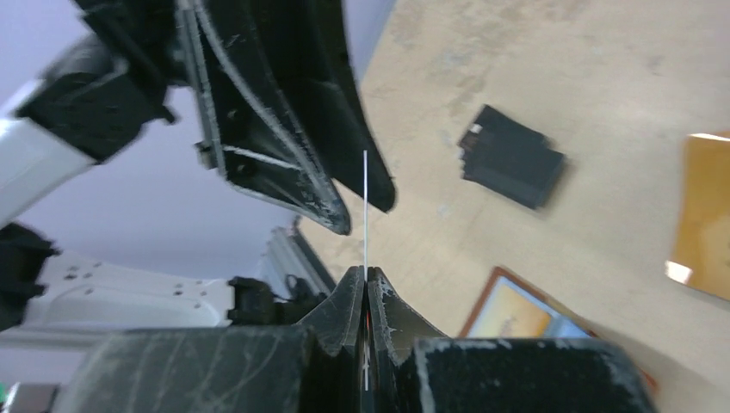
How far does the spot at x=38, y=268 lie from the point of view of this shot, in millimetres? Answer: 376 millimeters.
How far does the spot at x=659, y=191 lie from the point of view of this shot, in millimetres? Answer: 263 millimeters.
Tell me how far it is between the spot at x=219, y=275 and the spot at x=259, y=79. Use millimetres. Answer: 712 millimeters.
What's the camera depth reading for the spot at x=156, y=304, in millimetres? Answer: 426 millimeters.
